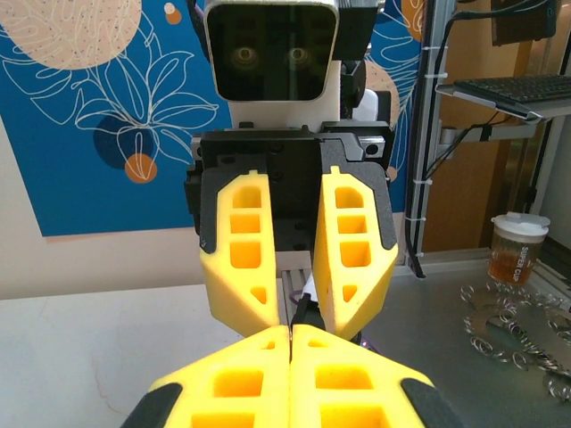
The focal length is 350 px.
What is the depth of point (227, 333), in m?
0.623
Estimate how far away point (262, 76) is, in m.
0.134
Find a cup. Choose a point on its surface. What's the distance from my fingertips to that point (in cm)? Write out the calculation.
Where the fingertips would meet: at (291, 344), depth ≈ 9.4 cm
Cup: at (520, 234), depth ≈ 66.5 cm
Forward = object depth - fingertip depth = 66.5 - 9.4 = 57.1 cm
Right of the fingertips ≈ 44.7 cm
Down from the fingertips ≈ 0.5 cm
Straight-line distance = sqrt(forward^2 + right^2 + down^2) = sqrt(57.1^2 + 44.7^2 + 0.5^2) = 72.5 cm
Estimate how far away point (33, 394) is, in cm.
51.9
